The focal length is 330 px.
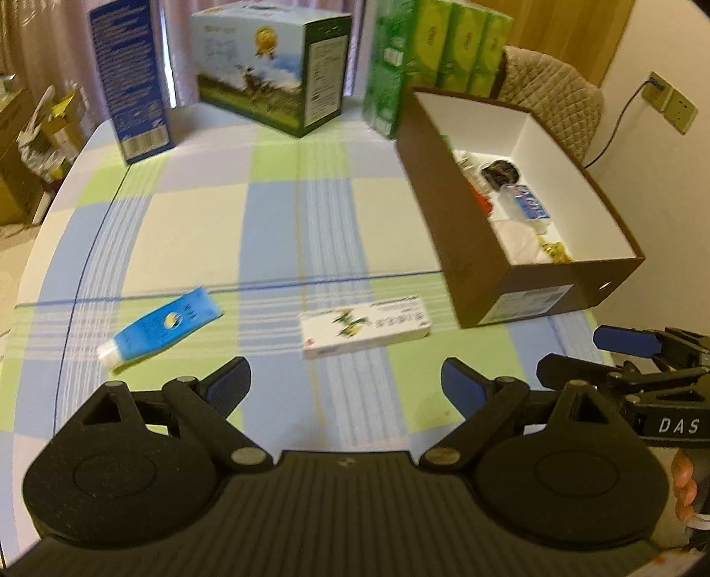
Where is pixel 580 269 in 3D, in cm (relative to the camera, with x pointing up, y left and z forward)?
(1.5, -23.6, 27.7)

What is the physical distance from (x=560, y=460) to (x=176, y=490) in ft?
0.248

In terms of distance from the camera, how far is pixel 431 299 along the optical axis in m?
0.370

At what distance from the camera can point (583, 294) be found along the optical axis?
13.21 inches

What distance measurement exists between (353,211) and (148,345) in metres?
0.297

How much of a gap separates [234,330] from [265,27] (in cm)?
43.0

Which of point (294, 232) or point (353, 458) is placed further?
point (294, 232)

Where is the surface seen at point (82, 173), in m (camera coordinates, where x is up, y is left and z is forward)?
(0.196, 0.472, 0.424)

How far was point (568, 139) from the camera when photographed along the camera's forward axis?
711 mm

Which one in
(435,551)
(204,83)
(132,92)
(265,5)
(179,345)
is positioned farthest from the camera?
(204,83)

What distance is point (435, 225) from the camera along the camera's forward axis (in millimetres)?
400

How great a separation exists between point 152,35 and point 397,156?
43.3 cm

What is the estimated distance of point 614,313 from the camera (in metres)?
0.751

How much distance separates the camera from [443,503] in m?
0.047

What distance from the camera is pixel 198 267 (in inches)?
14.08

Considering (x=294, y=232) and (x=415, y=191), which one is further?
(x=415, y=191)

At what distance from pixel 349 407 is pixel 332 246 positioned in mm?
191

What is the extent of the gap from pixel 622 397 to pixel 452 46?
54.4 centimetres

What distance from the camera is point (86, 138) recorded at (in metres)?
0.754

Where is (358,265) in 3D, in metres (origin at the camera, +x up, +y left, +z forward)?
(0.021, -0.012, 0.384)

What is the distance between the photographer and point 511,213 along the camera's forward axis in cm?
45.6

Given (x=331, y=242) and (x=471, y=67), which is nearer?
(x=331, y=242)

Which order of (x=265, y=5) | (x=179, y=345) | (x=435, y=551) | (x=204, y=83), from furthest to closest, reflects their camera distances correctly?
1. (x=204, y=83)
2. (x=265, y=5)
3. (x=179, y=345)
4. (x=435, y=551)
